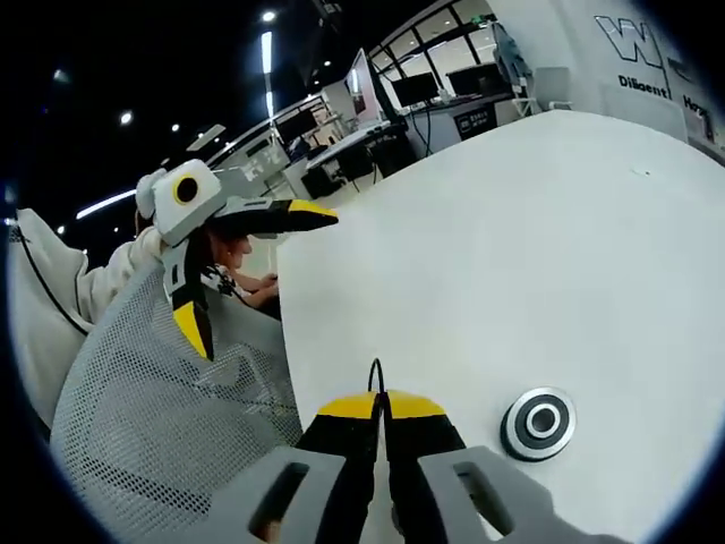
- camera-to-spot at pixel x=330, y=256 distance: 0.35m
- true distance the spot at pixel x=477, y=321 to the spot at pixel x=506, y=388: 0.06m
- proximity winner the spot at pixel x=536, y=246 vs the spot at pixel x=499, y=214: The spot at pixel x=536, y=246
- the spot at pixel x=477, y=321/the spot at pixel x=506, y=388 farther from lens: The spot at pixel x=477, y=321
